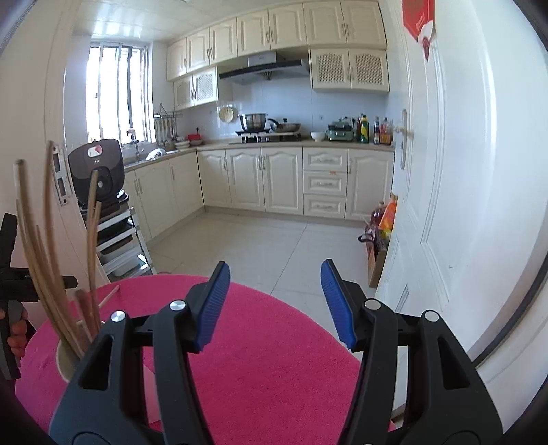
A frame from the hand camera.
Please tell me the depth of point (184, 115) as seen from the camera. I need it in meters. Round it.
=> 2.5 m
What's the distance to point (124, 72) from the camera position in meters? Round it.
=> 1.6 m
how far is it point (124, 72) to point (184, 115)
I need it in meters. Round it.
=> 1.1 m
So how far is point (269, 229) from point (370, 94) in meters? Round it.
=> 1.7 m
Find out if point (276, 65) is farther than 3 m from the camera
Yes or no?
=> no
